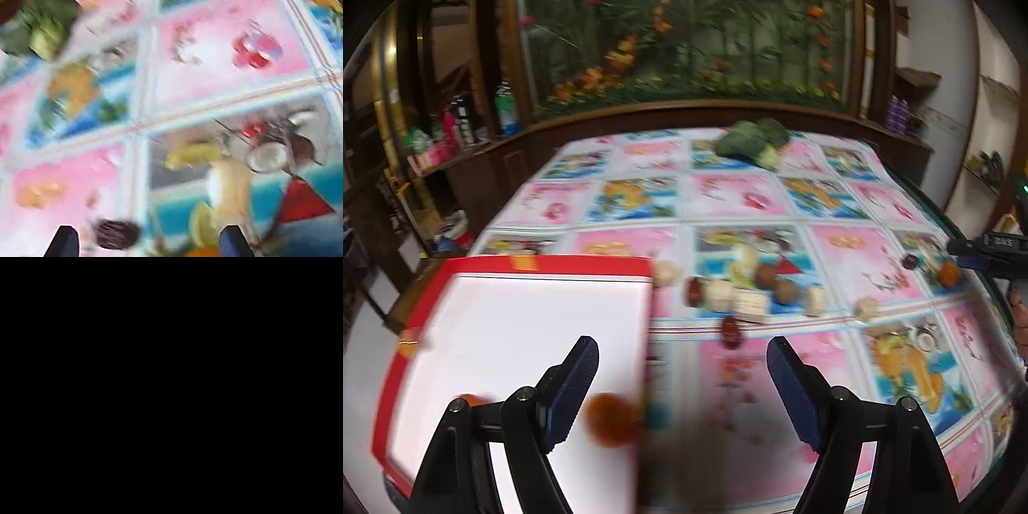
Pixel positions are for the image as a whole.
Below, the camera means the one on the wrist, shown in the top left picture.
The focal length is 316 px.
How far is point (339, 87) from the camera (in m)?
0.17
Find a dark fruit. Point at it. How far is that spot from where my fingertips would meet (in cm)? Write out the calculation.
Where the fingertips would meet: pixel (149, 241), depth: about 12.9 cm
Dark fruit: pixel (117, 232), depth: about 18.1 cm
Ahead = object depth - fingertip depth = 18.1 - 12.9 = 5.2 cm
Right of the fingertips: about -1.8 cm
Down from the fingertips: about 0.9 cm
Straight-line distance = sqrt(ahead^2 + right^2 + down^2) = sqrt(5.2^2 + (-1.8)^2 + 0.9^2) = 5.6 cm
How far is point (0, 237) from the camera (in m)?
0.25
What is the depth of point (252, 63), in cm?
21.8
